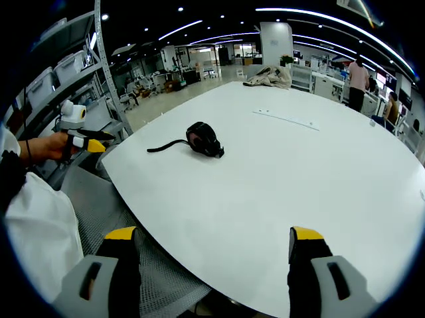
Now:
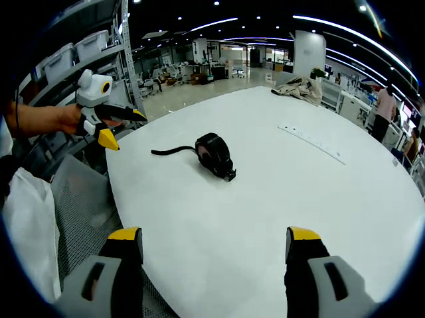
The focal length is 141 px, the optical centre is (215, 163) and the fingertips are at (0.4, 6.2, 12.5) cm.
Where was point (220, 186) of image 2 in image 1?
[212, 163]
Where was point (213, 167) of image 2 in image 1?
[204, 149]
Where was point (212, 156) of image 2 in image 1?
[202, 139]
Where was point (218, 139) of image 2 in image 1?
[204, 125]
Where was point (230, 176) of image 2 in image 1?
[220, 153]
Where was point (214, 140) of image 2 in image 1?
[202, 126]
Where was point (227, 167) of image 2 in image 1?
[216, 147]
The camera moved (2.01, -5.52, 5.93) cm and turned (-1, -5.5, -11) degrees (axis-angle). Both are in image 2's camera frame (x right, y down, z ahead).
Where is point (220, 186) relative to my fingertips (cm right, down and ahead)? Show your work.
Match in image 1: (212, 163)
Lens distortion: small
Without the rotation = (212, 163) rotated by (1, 5.5, 11) degrees = (226, 161)
Parallax in y = 161 - 186 = -25 px
Pixels from centre = 161 - 163 = -2 px
Depth = (focal length · move down - pixels from centre · move ahead) / parallax = (141 · (-5.52) - (-2) · 5.93) / (-25) = (-778.32 - (-11.86)) / (-25) = -766.46 / (-25) = 30.7 cm
Right of the camera = (x - centre x) · depth / focal length = (220 - 215) · 30.7 / 141 = 1.1 cm
Down from the camera = (y - centre y) · depth / focal length = (186 - 163) · 30.7 / 141 = 5.0 cm
Offset = (right, down, depth) - fingertips = (1.1, 5.0, 30.7) - (0.4, 6.2, 12.5) = (0.7, -1.2, 18.2) cm
Is that point where the fingertips would close? no
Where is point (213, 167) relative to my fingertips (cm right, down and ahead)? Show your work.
Match in image 1: (204, 149)
Lens distortion: small
Without the rotation = (204, 149) rotated by (1, 5.5, 11) degrees = (221, 146)
Parallax in y = 146 - 167 = -21 px
Pixels from centre = 146 - 163 = -17 px
Depth = (focal length · move down - pixels from centre · move ahead) / parallax = (141 · (-5.52) - (-17) · 5.93) / (-21) = (-778.32 - (-100.81)) / (-21) = -677.51 / (-21) = 32.3 cm
Right of the camera = (x - centre x) · depth / focal length = (213 - 215) · 32.3 / 141 = -0.5 cm
Down from the camera = (y - centre y) · depth / focal length = (167 - 163) · 32.3 / 141 = 0.9 cm
Offset = (right, down, depth) - fingertips = (-0.5, 0.9, 32.3) - (0.4, 6.2, 12.5) = (-0.9, -5.3, 19.8) cm
Is that point where the fingertips would close? no
